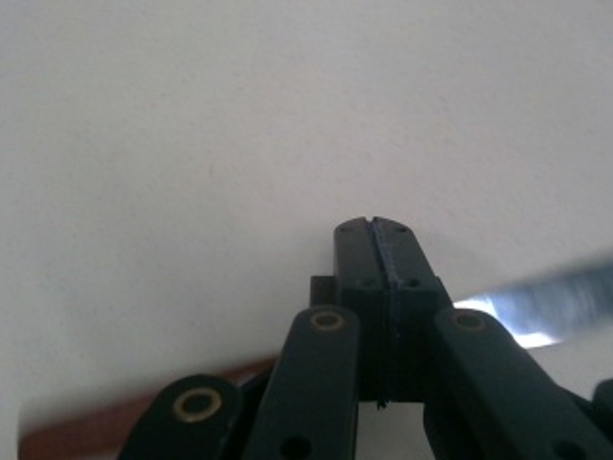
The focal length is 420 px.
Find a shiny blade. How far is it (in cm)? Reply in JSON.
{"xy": [596, 282], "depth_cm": 10.6}
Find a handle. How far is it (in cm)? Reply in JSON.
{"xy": [98, 432], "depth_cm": 10.6}
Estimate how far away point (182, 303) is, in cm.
11.9
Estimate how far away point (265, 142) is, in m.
0.130
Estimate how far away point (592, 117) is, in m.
0.118
